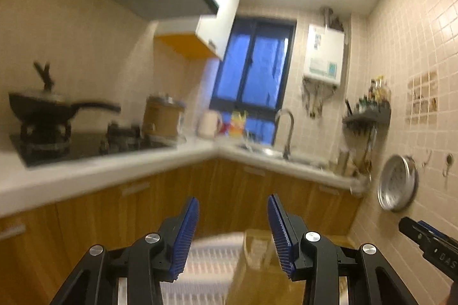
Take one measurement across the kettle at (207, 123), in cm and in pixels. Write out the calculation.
Actual span ≈ 21.1 cm
Edge pixels: (198, 122), (222, 126)
Span in pixels = sqrt((222 - 198)^2 + (126 - 122)^2) = 24 px
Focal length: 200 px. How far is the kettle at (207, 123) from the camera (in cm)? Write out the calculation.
Distance = focal length * actual span / span in pixels = 200 * 21.1 / 24 = 175.8 cm
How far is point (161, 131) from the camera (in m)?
1.091
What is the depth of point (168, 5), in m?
0.828
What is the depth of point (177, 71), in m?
1.553
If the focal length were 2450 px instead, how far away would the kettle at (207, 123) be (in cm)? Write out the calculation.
Distance = focal length * actual span / span in pixels = 2450 * 21.1 / 24 = 2154.0 cm
